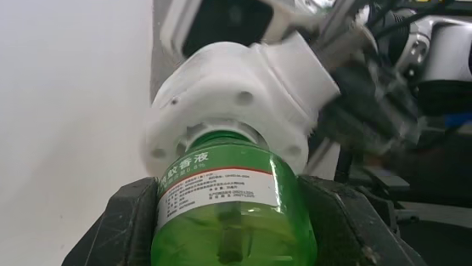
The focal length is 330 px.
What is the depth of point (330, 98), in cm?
12.3
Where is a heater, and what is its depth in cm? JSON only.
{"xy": [238, 106], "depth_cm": 11.1}
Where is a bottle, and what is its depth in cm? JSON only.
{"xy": [230, 229], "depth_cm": 7.6}
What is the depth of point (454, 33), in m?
0.25
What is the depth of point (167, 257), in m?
0.08
